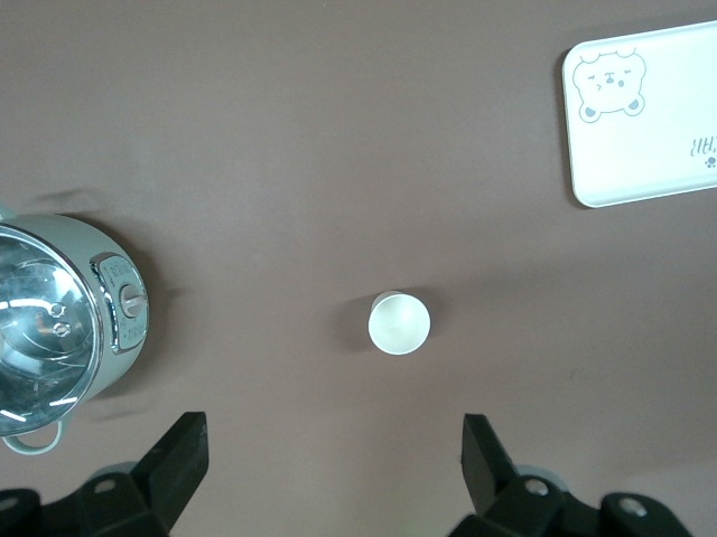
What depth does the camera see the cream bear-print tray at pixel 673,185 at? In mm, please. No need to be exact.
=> 616 millimeters.
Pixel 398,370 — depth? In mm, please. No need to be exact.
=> 636 millimeters.
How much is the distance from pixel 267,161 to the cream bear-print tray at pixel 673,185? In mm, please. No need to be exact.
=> 575 millimeters.
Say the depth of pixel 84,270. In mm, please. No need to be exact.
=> 474 millimeters.
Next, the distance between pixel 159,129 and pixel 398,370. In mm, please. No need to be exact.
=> 468 millimeters.
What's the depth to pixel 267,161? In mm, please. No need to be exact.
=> 585 millimeters.
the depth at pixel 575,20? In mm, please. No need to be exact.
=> 579 millimeters.
